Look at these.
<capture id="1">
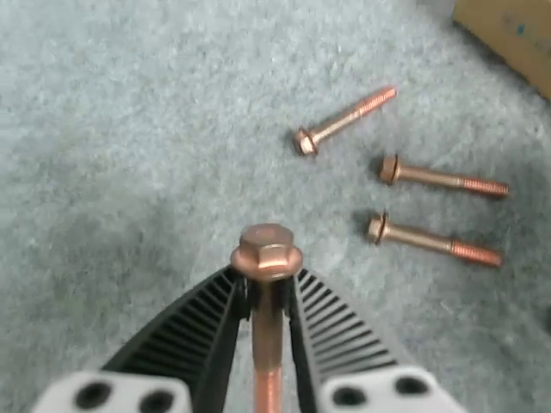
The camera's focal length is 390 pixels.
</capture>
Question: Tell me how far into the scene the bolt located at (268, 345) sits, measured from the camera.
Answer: 126 millimeters.

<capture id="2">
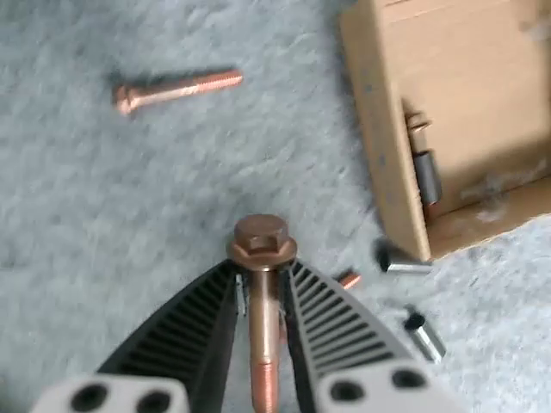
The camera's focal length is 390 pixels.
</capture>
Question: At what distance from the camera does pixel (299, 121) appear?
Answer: 254 millimeters.

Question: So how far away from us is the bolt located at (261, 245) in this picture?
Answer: 113 millimeters.

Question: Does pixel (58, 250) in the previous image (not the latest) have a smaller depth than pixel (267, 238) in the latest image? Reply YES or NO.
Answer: NO.

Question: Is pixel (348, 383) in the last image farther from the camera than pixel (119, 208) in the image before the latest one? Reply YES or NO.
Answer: NO.

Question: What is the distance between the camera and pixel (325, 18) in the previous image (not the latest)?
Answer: 286 millimeters.

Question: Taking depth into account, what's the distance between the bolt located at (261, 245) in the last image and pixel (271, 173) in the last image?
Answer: 147 millimeters.

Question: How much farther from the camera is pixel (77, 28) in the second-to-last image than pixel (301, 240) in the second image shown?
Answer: 41 millimeters.

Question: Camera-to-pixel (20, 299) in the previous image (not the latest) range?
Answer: 246 millimeters.

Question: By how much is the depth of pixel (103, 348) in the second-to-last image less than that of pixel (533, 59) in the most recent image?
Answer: 43 millimeters.

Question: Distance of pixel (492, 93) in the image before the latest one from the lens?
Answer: 255 millimeters.

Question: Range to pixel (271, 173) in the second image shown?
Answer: 256 millimeters.

